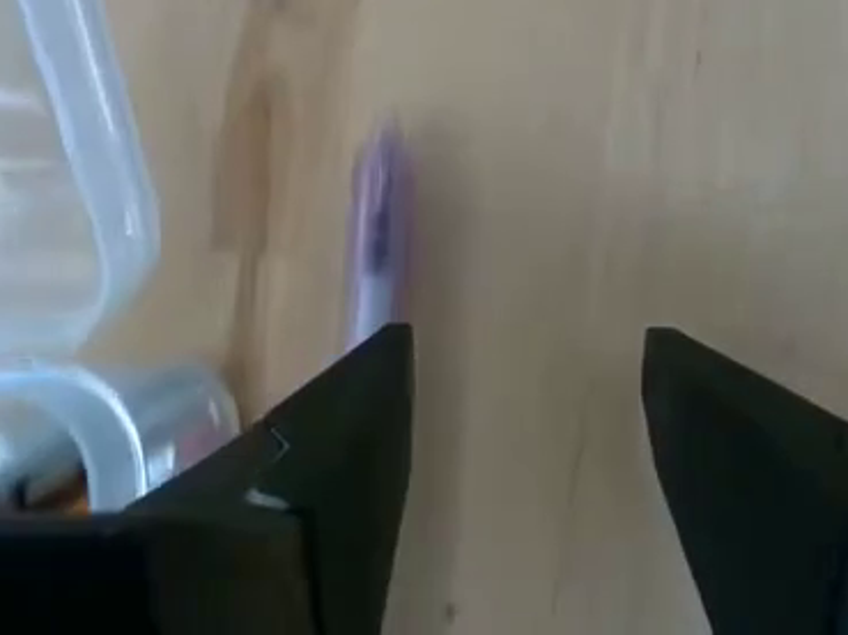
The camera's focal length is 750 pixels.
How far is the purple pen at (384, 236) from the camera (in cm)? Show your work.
True span ~ 1.0 cm
Edge pixels: (349, 235), (407, 238)
Apparent span = sqrt((407 - 349)**2 + (238 - 235)**2) = 58 px
Distance from the camera = focal length * true span / apparent span = 750 * 1.0 / 58 = 12.9 cm
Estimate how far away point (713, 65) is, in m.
0.119
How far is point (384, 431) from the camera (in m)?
0.084
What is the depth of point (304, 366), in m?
0.129
